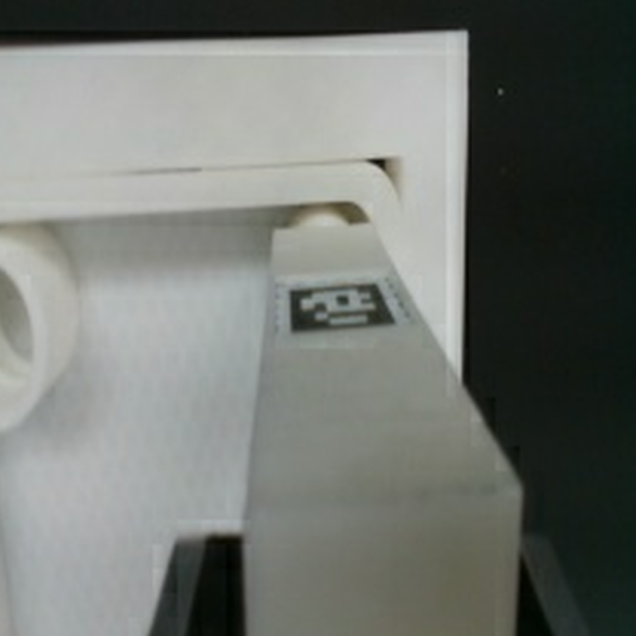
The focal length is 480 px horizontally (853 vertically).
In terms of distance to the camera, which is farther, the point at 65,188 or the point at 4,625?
the point at 4,625

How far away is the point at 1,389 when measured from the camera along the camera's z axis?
0.532 ft

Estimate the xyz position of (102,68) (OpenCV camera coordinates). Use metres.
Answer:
(-0.064, -0.041, 0.145)

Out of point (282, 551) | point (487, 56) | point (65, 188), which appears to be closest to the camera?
point (282, 551)

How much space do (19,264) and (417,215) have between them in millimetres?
125

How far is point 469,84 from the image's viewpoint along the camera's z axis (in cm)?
17.6

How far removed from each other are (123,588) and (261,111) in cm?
12.1

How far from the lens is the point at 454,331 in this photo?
16.2 centimetres

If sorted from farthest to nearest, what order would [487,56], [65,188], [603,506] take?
[603,506] → [487,56] → [65,188]

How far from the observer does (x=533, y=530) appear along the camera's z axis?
0.201m

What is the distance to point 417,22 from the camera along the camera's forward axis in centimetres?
17.2

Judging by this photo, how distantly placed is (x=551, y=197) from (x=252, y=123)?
0.115 m

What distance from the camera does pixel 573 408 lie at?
0.195 metres

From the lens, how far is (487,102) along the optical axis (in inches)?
6.96

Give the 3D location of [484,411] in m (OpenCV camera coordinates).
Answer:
(0.067, 0.021, 0.193)

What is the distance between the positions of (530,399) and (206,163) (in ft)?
0.444

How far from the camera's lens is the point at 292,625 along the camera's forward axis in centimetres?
6.3

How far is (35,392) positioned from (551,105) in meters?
0.187

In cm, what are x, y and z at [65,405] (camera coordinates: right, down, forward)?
(-9.3, 1.8, 18.1)

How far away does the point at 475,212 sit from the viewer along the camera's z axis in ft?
0.597

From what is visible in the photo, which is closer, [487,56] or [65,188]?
[65,188]

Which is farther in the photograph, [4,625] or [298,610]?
[4,625]

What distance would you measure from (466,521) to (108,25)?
0.506 feet
